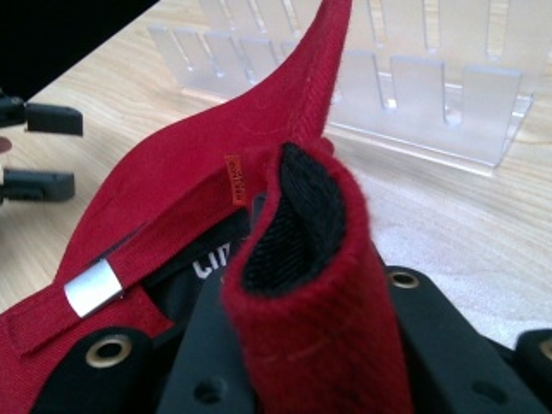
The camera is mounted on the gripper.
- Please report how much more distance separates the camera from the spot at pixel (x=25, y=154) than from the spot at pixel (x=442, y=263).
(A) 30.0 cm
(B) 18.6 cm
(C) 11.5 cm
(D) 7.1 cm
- (B) 18.6 cm
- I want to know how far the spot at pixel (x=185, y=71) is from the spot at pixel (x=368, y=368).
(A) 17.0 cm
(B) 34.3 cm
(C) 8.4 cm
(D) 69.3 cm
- (B) 34.3 cm
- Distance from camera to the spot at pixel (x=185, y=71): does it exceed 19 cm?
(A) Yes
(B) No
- (A) Yes
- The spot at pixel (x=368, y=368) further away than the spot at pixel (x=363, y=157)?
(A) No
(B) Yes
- (A) No
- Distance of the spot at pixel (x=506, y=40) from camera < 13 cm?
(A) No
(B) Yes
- (A) No
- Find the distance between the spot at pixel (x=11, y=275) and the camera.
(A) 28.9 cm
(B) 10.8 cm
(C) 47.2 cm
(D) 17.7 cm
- (A) 28.9 cm
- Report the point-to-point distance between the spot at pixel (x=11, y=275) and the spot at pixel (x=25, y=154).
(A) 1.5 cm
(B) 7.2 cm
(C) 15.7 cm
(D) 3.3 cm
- (C) 15.7 cm
